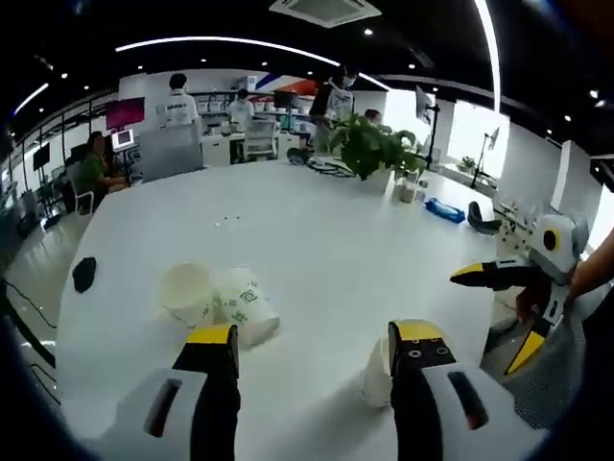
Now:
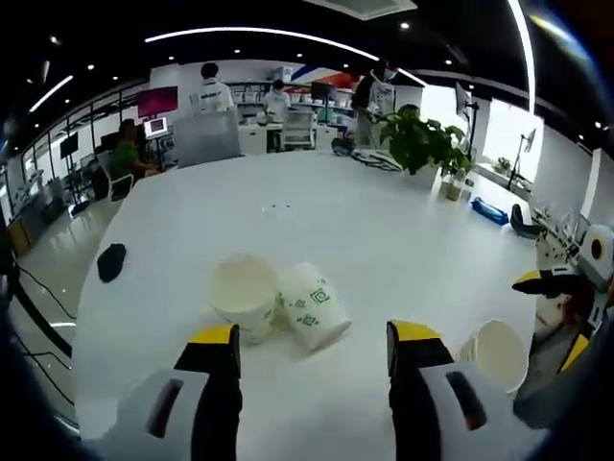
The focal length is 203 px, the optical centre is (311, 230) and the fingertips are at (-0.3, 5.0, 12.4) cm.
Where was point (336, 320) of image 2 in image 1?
[264, 316]
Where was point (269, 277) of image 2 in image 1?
[206, 280]
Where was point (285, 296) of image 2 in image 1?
[221, 296]
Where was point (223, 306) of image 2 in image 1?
[169, 306]
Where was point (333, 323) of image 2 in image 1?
[261, 319]
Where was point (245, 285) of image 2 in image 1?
[186, 288]
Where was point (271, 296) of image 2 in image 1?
[208, 296]
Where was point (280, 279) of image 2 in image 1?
[216, 281]
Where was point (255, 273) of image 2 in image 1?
[194, 277]
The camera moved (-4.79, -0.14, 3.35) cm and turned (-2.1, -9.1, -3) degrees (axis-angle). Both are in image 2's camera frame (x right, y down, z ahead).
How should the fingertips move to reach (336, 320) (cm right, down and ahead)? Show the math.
Match in image 1: (264, 316)
Lens distortion: too large to triangulate
Depth by eye: about 18.3 cm
Right of the camera: about 2.4 cm
Down from the camera: about 8.8 cm
Offset = (right, down, depth) - fingertips = (2.4, 8.8, 18.3) - (-0.3, 5.0, 12.4) = (2.7, 3.8, 5.9) cm
Between the fingers? no
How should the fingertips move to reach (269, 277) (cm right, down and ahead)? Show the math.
Match in image 1: (206, 280)
Lens distortion: too large to triangulate
Depth by eye: about 19.0 cm
Right of the camera: about -4.1 cm
Down from the camera: about 4.5 cm
Offset = (right, down, depth) - fingertips = (-4.1, 4.5, 19.0) - (-0.3, 5.0, 12.4) = (-3.8, -0.5, 6.6) cm
Between the fingers? no
